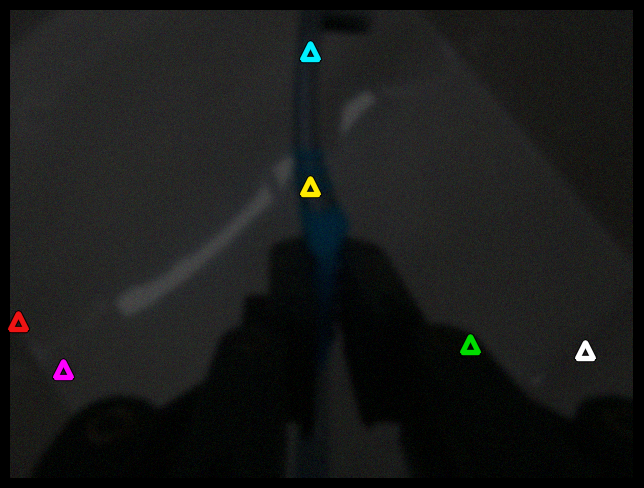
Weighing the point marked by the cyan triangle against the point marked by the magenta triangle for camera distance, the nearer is the point marked by the cyan triangle.
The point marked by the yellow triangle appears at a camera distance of 9 centimeters.
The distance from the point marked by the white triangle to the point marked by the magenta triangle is 17 centimeters.
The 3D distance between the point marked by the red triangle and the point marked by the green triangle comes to 15 centimeters.
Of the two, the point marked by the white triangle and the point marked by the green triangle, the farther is the point marked by the white triangle.
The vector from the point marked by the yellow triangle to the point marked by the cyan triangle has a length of 3 centimeters.
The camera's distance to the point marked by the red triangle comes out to 14 centimeters.
